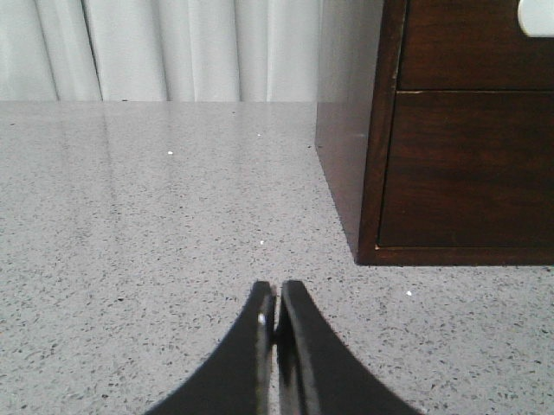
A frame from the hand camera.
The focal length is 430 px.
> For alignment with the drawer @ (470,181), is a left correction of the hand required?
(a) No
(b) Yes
a
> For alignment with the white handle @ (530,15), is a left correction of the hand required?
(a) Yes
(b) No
b
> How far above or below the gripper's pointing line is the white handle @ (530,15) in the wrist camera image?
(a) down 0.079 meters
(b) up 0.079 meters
b
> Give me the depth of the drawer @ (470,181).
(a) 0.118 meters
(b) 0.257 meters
b
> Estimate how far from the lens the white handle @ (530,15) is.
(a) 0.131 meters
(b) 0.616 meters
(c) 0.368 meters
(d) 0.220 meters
d
